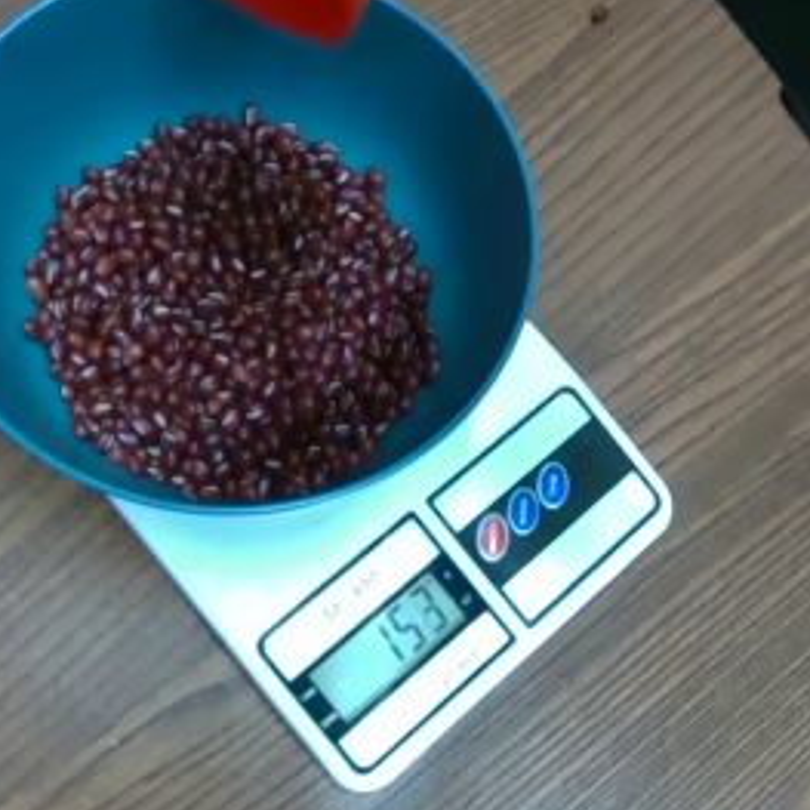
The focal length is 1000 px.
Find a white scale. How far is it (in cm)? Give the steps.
Pixel: (380, 599)
Edge pixels: (234, 657), (579, 379)
Span in pixels = sqrt((579 - 234)**2 + (657 - 379)**2) = 443 px
True span ~ 15.2 cm
Depth = focal length * true span / span in pixels = 1000 * 15.2 / 443 = 34.3 cm
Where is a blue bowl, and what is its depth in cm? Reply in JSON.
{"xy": [133, 53], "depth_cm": 31.0}
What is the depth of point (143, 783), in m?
0.320
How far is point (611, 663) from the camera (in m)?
0.352
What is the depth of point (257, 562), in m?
0.322
